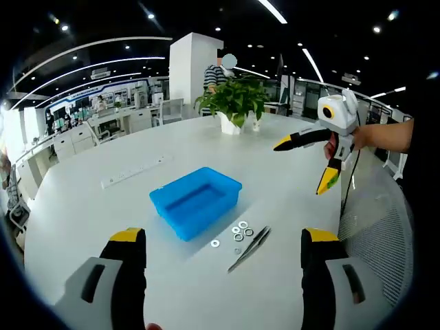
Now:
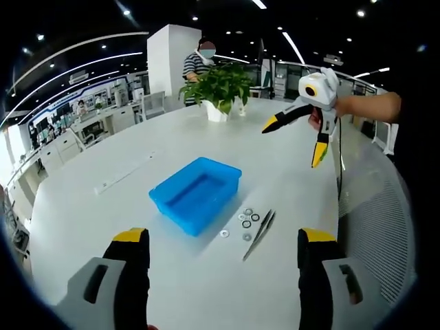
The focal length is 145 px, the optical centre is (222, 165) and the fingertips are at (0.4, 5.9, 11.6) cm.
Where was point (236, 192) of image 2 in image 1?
[235, 205]
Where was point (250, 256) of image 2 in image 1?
[236, 268]
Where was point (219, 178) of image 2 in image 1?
[220, 189]
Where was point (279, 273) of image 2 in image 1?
[268, 285]
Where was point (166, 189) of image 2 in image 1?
[167, 193]
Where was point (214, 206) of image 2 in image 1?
[211, 215]
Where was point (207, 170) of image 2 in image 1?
[210, 180]
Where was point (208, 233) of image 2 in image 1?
[200, 241]
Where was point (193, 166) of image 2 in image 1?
[197, 174]
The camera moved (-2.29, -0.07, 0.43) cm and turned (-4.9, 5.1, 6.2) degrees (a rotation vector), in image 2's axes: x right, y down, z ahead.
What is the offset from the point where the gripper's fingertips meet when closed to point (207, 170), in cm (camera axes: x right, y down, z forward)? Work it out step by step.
Match in image 1: (210, 180)
Lens distortion: small
Without the rotation = (210, 180) rotated by (4.9, -5.1, -6.2) degrees = (198, 170)
Disparity in x = 198 - 207 = -9 px, too small to triangulate
Depth ≈ 36.6 cm
Right of the camera ≈ -3.7 cm
Down from the camera ≈ 1.5 cm
Offset = (right, down, depth) - fingertips = (-3.7, 1.5, 36.6) - (0.4, 5.9, 11.6) = (-4.1, -4.4, 25.0) cm
Is that point where the fingertips would close? no
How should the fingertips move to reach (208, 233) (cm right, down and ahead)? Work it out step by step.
Match in image 1: (200, 241)
Lens distortion: noticeable, but triangulation still works here
Without the rotation = (200, 241) rotated by (4.9, -5.1, -6.2) degrees = (195, 229)
Disparity in x = 195 - 208 = -13 px
Pixels from centre = 195 - 222 = -27 px
Depth = (focal length × move right - pixels from centre × move ahead) / disparity = (145 × (-2.29) - (-27) × 0.43) / (-13) = (-332.05 - (-11.61)) / (-13) = -320.44 / (-13) = 24.6 cm
Right of the camera ≈ -2.6 cm
Down from the camera ≈ 12.6 cm
Offset = (right, down, depth) - fingertips = (-2.6, 12.6, 24.6) - (0.4, 5.9, 11.6) = (-3.0, 6.7, 13.0) cm
Is that point where the fingertips would close? no
